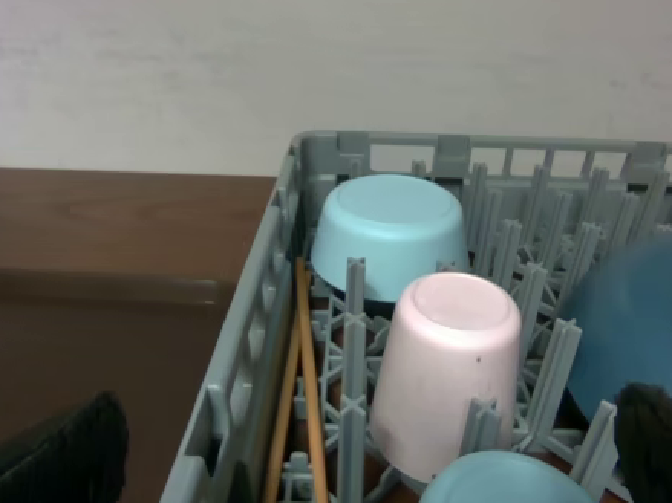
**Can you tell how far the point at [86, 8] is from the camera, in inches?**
It's 21.5 inches away.

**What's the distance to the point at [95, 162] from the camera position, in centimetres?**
I'd say 63.6 centimetres.

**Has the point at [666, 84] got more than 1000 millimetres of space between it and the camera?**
no

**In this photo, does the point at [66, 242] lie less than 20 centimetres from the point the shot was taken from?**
no

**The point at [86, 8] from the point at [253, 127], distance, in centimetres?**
~21.4 centimetres

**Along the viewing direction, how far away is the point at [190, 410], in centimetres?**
I'd say 30.9 centimetres.

